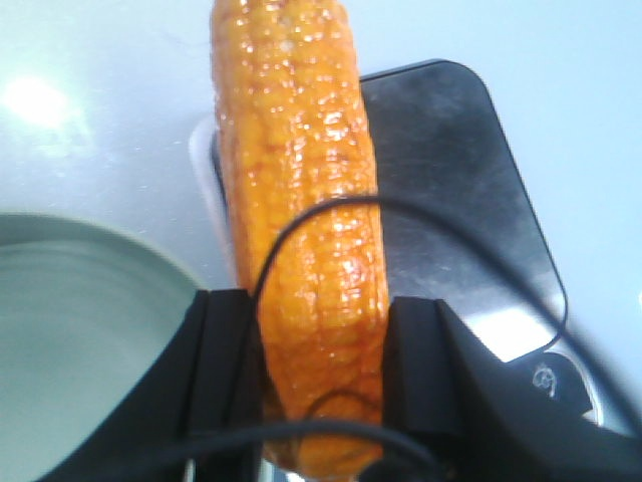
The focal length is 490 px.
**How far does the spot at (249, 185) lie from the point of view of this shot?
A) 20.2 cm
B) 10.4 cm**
B

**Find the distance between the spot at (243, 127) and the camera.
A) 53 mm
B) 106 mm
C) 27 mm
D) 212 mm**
B

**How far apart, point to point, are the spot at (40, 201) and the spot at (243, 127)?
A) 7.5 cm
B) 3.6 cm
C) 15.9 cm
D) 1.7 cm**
C

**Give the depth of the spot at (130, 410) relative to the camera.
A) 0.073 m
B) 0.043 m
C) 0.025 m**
A

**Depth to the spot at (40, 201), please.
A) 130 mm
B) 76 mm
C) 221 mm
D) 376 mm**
C

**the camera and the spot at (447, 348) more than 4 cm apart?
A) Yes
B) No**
A

